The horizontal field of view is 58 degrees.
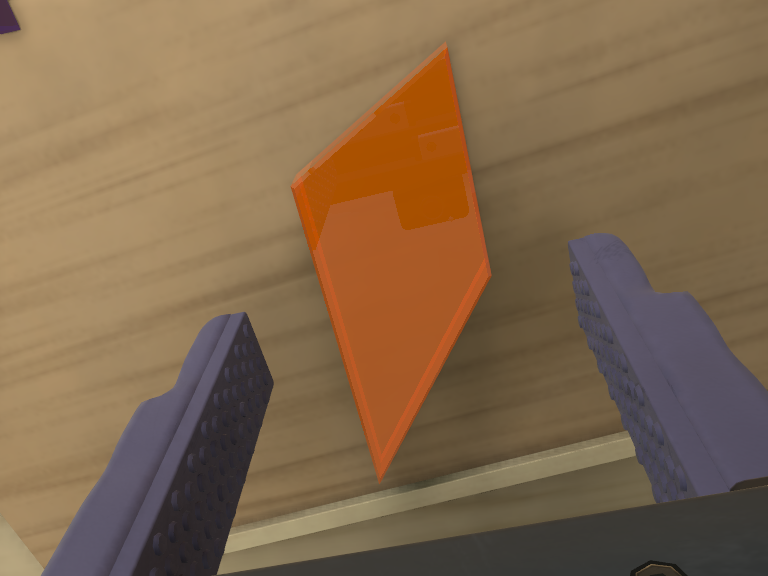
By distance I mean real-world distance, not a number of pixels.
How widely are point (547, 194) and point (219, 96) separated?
9.1cm

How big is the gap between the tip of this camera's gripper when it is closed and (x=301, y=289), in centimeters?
6.3

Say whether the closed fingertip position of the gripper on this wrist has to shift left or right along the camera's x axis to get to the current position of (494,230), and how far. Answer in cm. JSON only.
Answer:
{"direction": "right", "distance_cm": 2.5}

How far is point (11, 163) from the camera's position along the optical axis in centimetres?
19.3

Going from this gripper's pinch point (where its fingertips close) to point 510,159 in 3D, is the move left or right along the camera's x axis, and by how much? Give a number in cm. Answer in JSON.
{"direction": "right", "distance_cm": 2.8}

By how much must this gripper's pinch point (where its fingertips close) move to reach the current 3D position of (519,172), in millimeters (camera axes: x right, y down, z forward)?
(30, -37, 36)

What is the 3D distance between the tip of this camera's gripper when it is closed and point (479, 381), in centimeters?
7.5

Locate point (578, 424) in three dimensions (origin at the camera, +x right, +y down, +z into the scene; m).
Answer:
(0.063, 0.044, 0.225)

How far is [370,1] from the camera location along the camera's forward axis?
0.171 meters

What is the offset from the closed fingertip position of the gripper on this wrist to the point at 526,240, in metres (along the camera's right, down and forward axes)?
(0.034, -0.019, 0.045)

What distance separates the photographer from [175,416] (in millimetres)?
119

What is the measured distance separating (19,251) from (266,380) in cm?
10.0

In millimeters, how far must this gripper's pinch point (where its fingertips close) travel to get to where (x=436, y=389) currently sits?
74

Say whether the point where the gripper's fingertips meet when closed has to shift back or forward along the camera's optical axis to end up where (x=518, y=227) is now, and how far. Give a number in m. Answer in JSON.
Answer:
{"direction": "forward", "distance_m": 0.043}

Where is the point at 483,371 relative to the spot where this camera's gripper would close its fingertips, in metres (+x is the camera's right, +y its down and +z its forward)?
(0.025, 0.020, 0.065)

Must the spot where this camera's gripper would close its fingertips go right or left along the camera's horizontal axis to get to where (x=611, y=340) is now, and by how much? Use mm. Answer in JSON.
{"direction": "right", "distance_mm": 31}

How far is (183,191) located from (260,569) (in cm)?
14.5

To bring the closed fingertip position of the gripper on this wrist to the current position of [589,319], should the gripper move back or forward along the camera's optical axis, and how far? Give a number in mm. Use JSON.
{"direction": "back", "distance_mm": 20}

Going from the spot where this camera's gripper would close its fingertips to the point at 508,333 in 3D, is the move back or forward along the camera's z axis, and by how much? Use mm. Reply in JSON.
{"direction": "forward", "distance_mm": 59}

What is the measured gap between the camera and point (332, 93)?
7.13 inches
